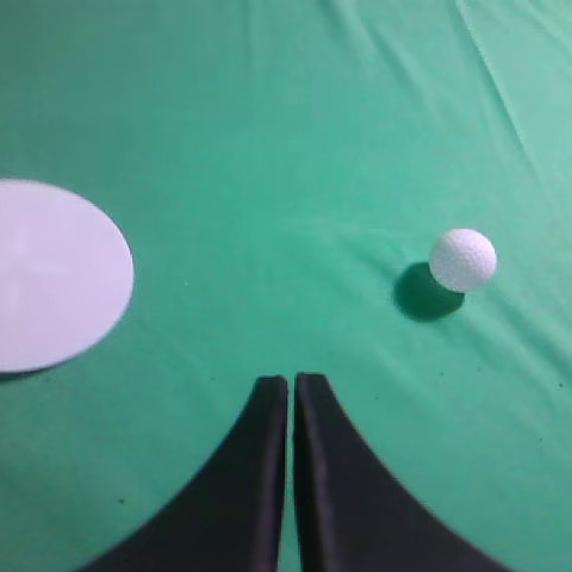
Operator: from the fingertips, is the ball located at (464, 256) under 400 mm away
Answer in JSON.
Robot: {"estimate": true}
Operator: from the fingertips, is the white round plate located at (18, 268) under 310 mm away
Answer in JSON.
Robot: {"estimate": true}
